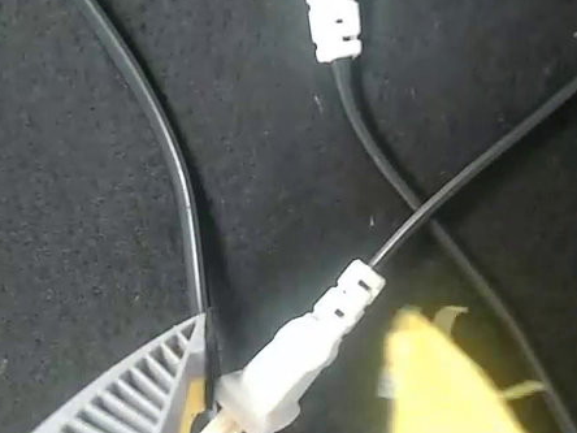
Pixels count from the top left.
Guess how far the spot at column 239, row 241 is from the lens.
12.8cm.
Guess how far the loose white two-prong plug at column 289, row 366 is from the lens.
11.3cm.
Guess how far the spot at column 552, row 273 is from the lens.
11.2cm.
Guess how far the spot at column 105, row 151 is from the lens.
13.4cm.
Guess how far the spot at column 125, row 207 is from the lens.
13.4cm.
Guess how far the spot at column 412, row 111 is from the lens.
11.7cm.
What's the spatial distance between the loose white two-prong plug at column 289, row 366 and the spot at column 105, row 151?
6.4cm.
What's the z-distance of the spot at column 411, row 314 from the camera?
12.0cm.
